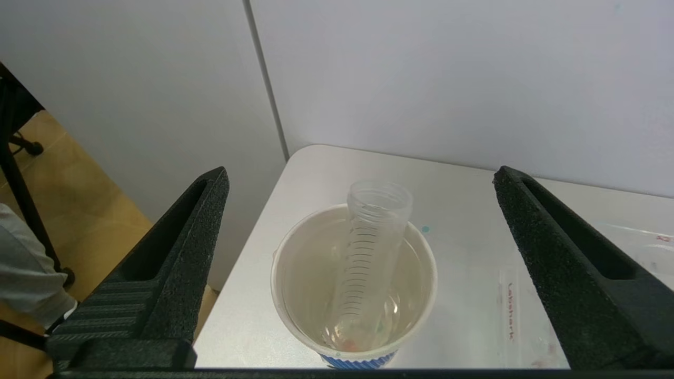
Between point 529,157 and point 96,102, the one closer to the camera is point 529,157.
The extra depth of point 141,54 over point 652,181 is 4.5 inches.
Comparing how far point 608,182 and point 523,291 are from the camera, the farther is point 608,182.
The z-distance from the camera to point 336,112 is 13.4 inches.
